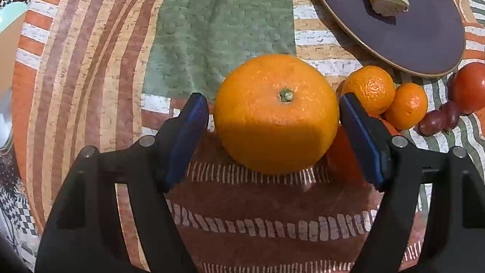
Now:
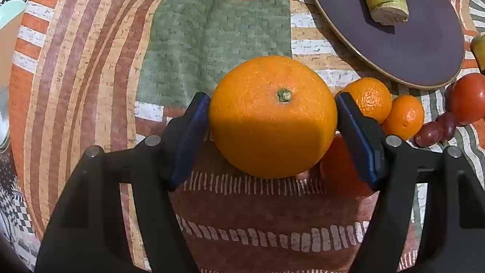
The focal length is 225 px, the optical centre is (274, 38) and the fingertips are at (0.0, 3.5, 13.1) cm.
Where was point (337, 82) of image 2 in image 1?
[341, 71]
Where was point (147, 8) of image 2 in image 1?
[152, 3]
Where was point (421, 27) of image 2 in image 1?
[421, 17]
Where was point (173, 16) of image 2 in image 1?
[179, 10]
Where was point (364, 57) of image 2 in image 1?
[367, 45]
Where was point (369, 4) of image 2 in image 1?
out of view
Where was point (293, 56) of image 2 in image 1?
[297, 47]
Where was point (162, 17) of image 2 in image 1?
[168, 11]
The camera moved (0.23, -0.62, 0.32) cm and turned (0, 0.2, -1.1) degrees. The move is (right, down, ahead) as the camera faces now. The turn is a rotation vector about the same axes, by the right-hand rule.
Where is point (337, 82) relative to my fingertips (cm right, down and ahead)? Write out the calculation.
Match in image 1: (341, 71)
Lens distortion: small
Corrected for the turn = (341, 71) rotated by (0, -0.2, 1.1) degrees = (340, 72)
Shift in y = 72 - 82 = -10 px
Pixels from centre = 72 - 38 = 34 px
Depth = (focal length * move down - pixels from centre * move ahead) / shift = (225 * (-0.62) - 34 * 0.32) / (-10) = (-139.5 - 10.88) / (-10) = -150.38 / (-10) = 15.0 cm
Right of the camera ≈ 4.4 cm
Down from the camera ≈ 3.1 cm
Offset = (right, down, depth) - fingertips = (4.4, 3.1, 15.0) - (0.0, 3.5, 13.1) = (4.4, -0.4, 1.9) cm
Would the fingertips close on that exact spot? no
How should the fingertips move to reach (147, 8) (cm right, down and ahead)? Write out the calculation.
Match in image 1: (152, 3)
Lens distortion: too large to triangulate
Depth ≈ 14.8 cm
Right of the camera ≈ -9.6 cm
Down from the camera ≈ -2.2 cm
Offset = (right, down, depth) - fingertips = (-9.6, -2.2, 14.8) - (0.0, 3.5, 13.1) = (-9.6, -5.7, 1.7) cm
Would the fingertips close on that exact spot? no
